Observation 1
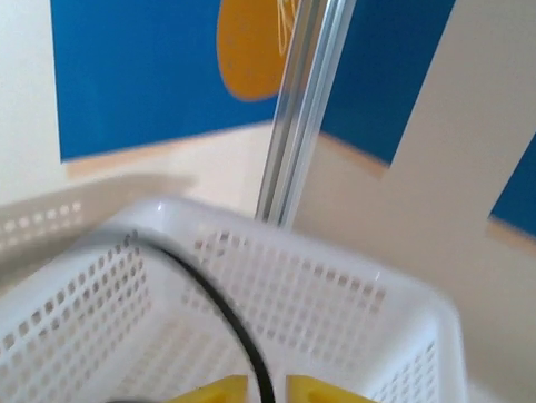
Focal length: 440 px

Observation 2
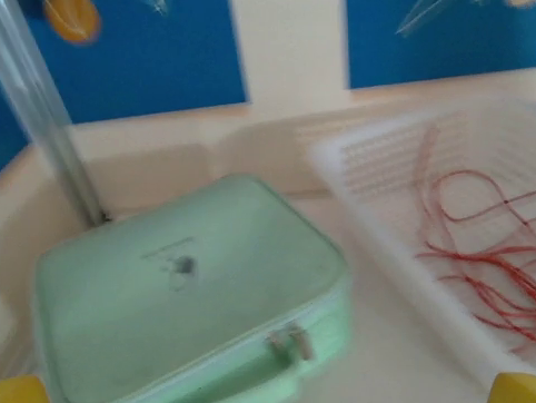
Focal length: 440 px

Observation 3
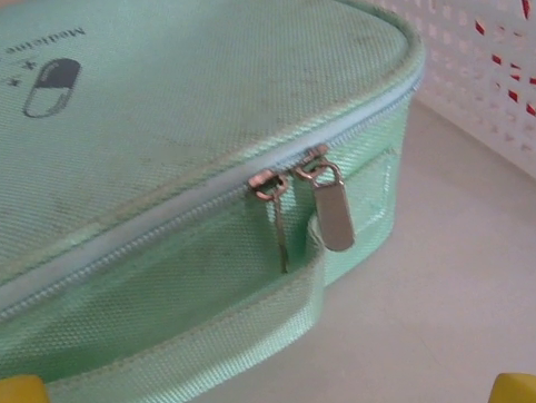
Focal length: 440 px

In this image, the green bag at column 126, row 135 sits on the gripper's left.
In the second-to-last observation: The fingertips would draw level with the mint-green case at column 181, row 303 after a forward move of 22.7 cm.
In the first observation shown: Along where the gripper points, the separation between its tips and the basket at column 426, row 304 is 20.3 cm.
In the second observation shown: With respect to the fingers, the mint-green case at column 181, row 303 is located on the left.
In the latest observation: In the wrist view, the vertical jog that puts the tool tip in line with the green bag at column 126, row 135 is 4.1 cm up.
